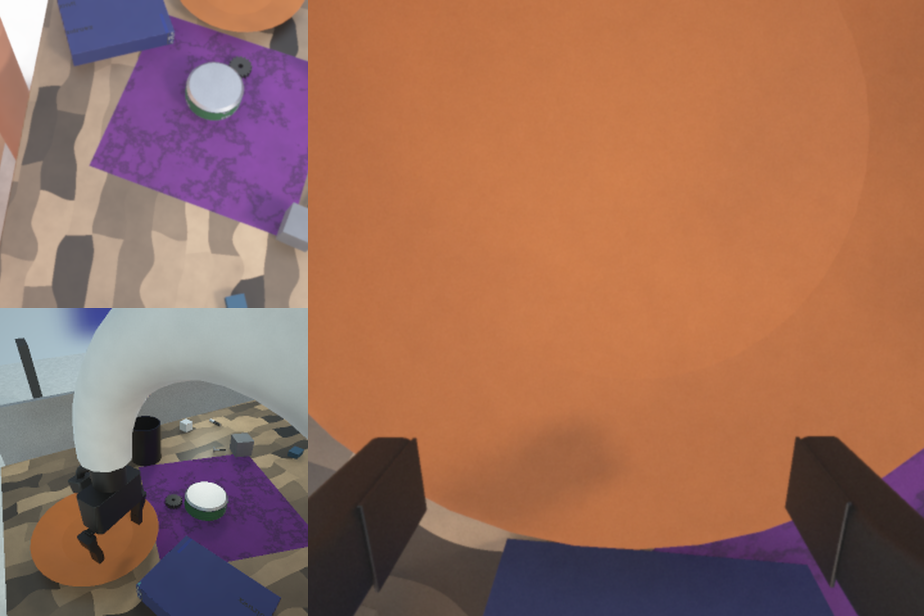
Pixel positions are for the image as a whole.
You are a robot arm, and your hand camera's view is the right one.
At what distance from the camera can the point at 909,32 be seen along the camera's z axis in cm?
9.9

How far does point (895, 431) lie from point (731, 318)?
0.188ft

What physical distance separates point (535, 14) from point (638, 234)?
0.062m

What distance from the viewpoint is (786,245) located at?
0.386 feet

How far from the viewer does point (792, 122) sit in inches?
4.26

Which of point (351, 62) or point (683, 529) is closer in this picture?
point (351, 62)

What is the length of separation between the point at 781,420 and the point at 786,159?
0.079 meters

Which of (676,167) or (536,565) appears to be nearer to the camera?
(676,167)

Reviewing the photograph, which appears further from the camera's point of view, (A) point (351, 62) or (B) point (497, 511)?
(B) point (497, 511)

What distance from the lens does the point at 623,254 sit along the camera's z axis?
0.118 m

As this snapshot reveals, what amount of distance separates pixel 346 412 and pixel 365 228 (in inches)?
2.06

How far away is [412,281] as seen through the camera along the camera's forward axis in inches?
4.59

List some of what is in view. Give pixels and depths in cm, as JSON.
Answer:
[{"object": "plate", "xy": [618, 247], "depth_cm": 11.7}]

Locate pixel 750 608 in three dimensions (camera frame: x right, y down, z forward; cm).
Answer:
(4.7, 10.4, 13.6)

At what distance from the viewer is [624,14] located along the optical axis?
10.1 centimetres

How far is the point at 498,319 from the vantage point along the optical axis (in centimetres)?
12.3

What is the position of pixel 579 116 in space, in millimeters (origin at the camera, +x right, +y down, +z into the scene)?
(-10, -53, 107)

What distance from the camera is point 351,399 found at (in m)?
0.112
